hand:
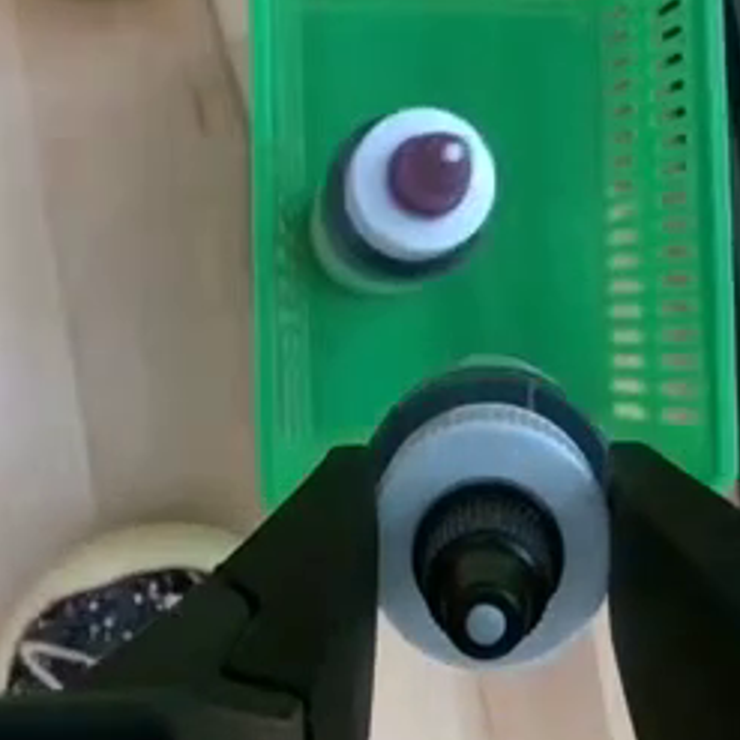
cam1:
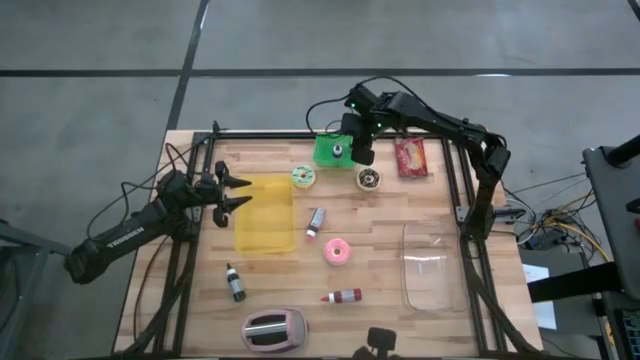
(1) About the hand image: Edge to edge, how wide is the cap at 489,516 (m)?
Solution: 0.015 m
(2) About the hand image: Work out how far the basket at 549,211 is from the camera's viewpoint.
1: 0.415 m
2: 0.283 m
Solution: 2
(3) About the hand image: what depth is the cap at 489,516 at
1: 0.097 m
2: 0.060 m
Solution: 1
